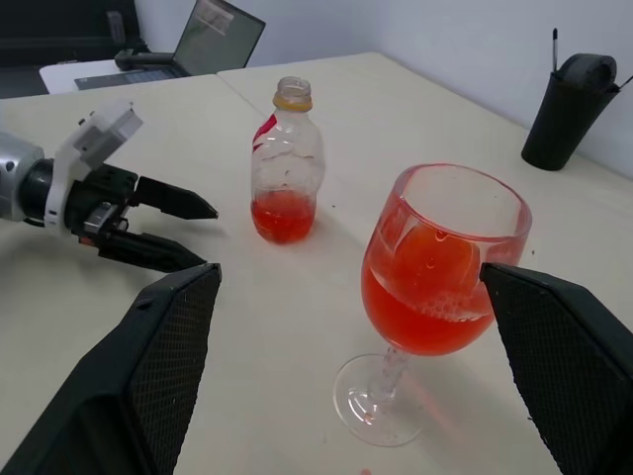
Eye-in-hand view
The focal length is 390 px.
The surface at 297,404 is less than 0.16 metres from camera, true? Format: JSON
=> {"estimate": false}
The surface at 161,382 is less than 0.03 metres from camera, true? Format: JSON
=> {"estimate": false}
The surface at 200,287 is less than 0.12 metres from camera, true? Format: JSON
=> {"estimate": true}
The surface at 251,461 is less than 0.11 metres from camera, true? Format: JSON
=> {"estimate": false}
